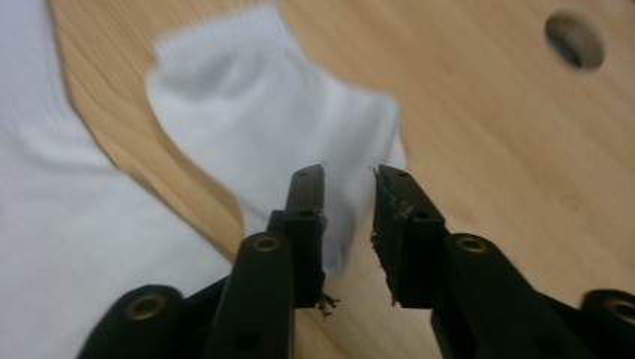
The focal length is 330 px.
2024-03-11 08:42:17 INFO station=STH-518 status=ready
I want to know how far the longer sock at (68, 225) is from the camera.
13.6 cm
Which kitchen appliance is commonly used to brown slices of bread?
A toaster
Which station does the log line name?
The log line names station STH-518.
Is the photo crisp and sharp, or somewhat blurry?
The photo is somewhat blurry.
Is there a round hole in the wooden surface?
Yes, near the top right.
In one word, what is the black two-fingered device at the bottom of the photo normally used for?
Gripping
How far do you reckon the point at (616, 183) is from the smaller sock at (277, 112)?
21.6 cm
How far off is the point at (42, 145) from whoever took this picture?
14.1 cm
